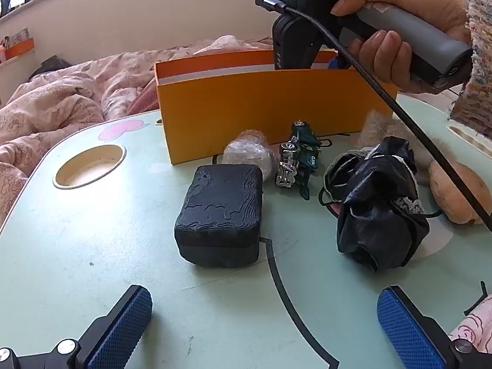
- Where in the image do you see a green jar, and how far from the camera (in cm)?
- Not found.
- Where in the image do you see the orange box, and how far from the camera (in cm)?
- (264,111), 21 centimetres
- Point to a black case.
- (220,216)
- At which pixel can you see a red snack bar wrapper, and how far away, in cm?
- Not visible.
